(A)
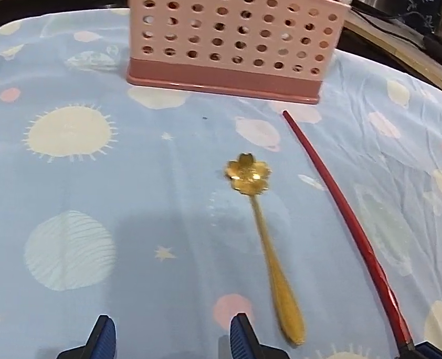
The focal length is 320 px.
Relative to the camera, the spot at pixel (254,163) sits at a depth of 207 millimetres.
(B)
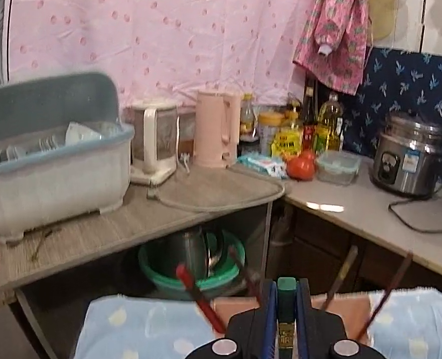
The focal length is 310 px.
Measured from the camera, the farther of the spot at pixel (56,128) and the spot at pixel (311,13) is the spot at pixel (311,13).
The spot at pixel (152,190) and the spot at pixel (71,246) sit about 273 millimetres from each other.
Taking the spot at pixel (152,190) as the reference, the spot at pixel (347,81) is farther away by 443 millimetres.
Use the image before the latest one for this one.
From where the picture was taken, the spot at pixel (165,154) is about 212 millimetres away.
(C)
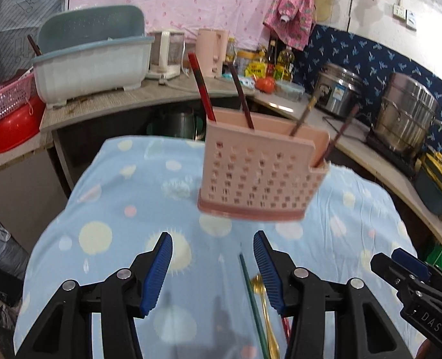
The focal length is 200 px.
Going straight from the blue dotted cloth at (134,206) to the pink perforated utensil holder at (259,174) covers 195 millimetres.
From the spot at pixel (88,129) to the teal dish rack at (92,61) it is 352 millimetres.
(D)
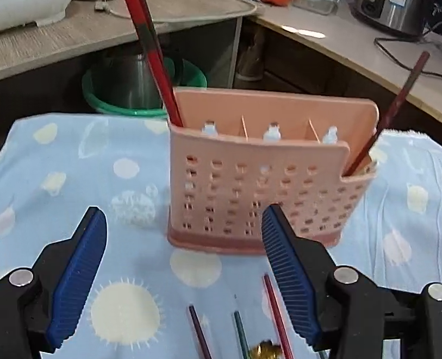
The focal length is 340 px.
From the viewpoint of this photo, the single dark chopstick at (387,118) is 286 millimetres away.
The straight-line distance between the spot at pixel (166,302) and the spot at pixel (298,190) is 152 millimetres.
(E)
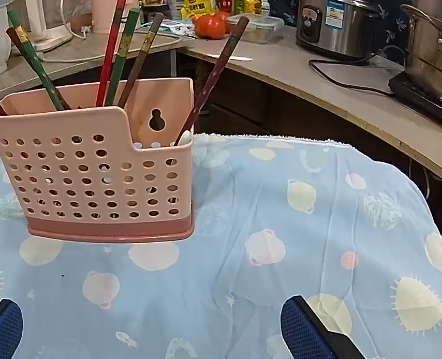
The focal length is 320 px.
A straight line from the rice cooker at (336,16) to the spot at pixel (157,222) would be 789 millimetres long.
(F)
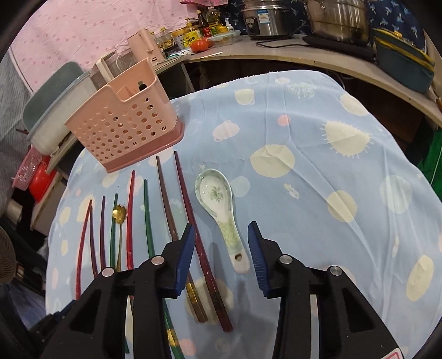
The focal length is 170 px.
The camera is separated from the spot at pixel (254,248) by 95 millimetres.
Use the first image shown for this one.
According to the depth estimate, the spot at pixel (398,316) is 157 millimetres from the camera.
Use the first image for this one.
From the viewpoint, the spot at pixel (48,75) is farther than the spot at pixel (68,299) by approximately 136 millimetres.
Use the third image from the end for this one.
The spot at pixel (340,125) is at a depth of 307 millimetres.
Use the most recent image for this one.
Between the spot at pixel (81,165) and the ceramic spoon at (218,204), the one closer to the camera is the ceramic spoon at (218,204).
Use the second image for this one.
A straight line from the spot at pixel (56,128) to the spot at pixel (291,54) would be 984 millimetres long.
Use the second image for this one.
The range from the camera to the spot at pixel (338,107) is 1124 millimetres.
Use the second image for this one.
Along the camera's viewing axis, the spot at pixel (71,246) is 572 millimetres out.
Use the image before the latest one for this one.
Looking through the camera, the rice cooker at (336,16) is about 774 millimetres away.
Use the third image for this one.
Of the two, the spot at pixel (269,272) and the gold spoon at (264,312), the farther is the gold spoon at (264,312).
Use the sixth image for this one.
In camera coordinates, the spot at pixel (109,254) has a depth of 186 millimetres.
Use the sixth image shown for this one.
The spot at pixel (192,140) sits 261 millimetres from the camera.
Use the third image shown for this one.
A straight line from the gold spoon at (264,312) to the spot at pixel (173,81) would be 805 millimetres long.
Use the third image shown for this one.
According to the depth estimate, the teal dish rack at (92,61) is 402 millimetres from the camera.
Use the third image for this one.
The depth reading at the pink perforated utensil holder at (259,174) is 260 millimetres.
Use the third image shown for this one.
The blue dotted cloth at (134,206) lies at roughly 287 millimetres from the camera.
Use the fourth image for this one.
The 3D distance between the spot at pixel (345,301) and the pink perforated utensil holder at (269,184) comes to 194 millimetres.
